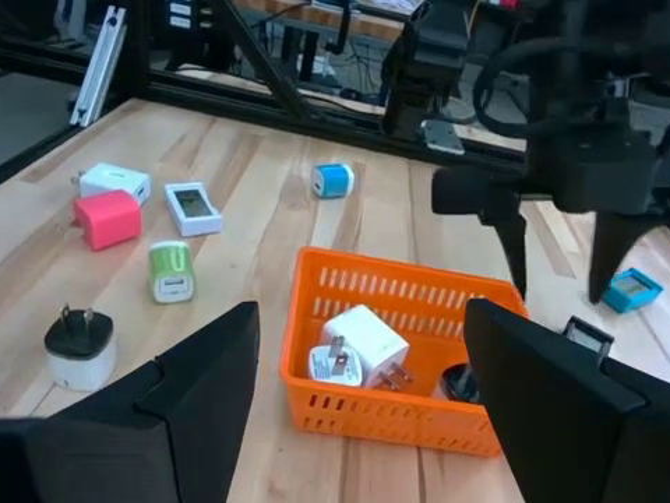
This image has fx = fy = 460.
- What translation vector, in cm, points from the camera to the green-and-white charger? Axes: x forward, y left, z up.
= (30.9, 10.7, -1.8)
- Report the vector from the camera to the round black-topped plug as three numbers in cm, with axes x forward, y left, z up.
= (23.9, 13.4, -5.2)
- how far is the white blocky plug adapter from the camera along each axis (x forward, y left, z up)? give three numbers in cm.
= (28.5, -1.8, -6.1)
